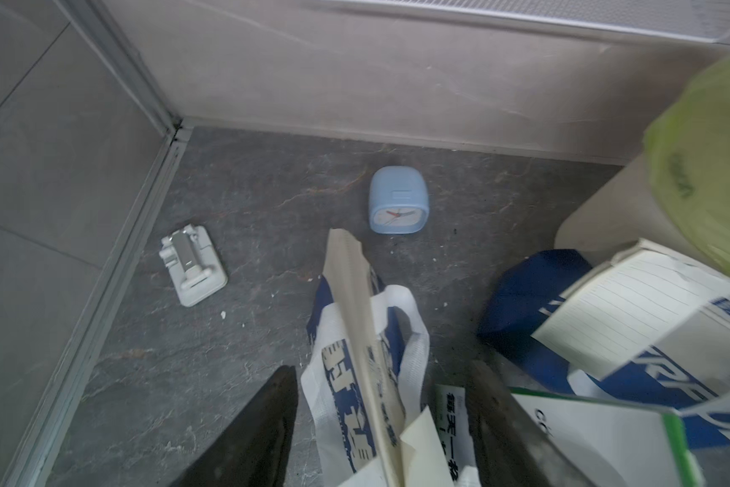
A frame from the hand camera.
Operator: Side offset from my fingertips to the lined receipt?
Robot: 216 mm right to line up with the lined receipt.
Operator: How far in front of the end effector tip, along its axis, is the lined receipt?
Robot: The lined receipt is 119 mm ahead.
Operator: Looking at the image, how far left or right of the fingertips is the light blue clock?
Robot: It's 29 mm right.
Operator: Question for the scene: gripper goes 740 mm ahead in its facing direction — is the light blue clock still beyond it? Return a boolean.
Robot: False
